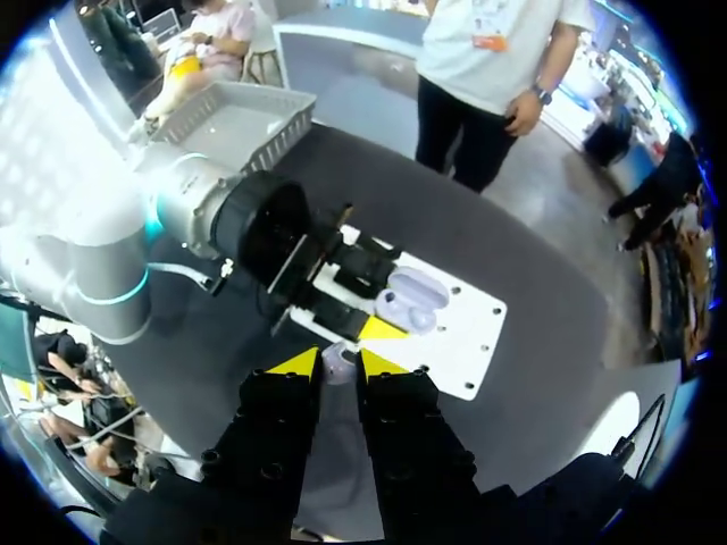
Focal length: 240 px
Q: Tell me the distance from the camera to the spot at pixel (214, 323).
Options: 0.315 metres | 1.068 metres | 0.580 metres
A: 0.315 metres
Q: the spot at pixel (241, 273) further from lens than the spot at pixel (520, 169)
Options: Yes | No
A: No
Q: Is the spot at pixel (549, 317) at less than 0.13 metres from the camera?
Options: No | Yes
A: No
